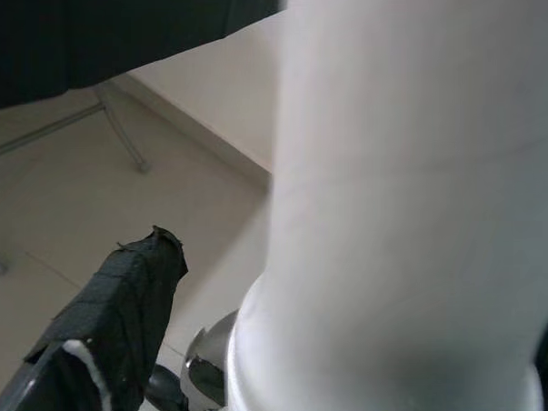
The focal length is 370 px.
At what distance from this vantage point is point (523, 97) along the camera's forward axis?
2.45 inches

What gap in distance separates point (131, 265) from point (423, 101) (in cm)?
6.5

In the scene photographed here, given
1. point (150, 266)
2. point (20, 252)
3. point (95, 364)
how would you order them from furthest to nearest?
point (20, 252), point (150, 266), point (95, 364)

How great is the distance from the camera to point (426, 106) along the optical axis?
0.064 meters

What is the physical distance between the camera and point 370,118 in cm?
6.8

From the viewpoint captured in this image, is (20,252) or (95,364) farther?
(20,252)

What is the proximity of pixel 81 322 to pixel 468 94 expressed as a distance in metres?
0.076

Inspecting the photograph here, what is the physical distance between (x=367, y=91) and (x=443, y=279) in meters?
0.035

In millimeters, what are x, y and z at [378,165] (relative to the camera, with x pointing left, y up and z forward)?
(-20, 8, 70)

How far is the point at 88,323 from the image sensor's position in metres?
0.061

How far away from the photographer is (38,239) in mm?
820

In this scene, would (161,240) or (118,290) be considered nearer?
(118,290)

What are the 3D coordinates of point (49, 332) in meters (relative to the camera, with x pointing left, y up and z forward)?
(0.038, -0.022, 0.062)

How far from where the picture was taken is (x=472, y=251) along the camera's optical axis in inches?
2.39

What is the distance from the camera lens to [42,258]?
2.645 feet

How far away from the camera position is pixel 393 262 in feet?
0.244

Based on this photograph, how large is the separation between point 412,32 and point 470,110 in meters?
0.017
